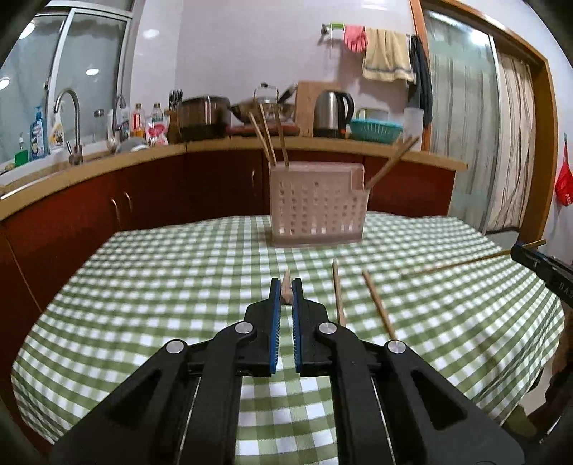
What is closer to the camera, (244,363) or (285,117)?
(244,363)

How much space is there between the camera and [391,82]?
3.144ft

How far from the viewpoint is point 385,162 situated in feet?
2.235

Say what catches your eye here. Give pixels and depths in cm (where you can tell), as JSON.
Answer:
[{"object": "green-and-white checked tablecloth", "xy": [161, 286], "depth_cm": 28.4}, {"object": "kettle", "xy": [331, 114], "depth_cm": 83.5}, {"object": "kitchen counter", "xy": [215, 147], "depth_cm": 79.5}, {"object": "pale slotted utensil basket", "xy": [318, 205], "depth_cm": 37.3}, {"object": "chopstick", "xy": [287, 286]}]

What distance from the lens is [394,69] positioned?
85.6 cm

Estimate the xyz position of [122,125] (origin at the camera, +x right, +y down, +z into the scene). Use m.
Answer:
(-0.865, -0.555, 0.823)

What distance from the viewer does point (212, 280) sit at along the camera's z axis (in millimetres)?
308

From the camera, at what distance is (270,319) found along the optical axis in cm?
8.8

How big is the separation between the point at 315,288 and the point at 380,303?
0.306 ft

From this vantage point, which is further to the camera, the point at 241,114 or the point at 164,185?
the point at 241,114

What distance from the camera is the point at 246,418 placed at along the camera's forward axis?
131mm

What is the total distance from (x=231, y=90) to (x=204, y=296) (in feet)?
4.547

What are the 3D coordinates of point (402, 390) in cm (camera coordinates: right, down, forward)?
(3.4, 4.7, 4.6)

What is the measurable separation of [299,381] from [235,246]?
0.279 meters

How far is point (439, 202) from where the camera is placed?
680 millimetres

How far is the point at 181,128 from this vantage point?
2.943 ft

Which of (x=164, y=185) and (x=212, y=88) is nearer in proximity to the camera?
(x=164, y=185)

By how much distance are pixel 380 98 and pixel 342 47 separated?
1.301ft
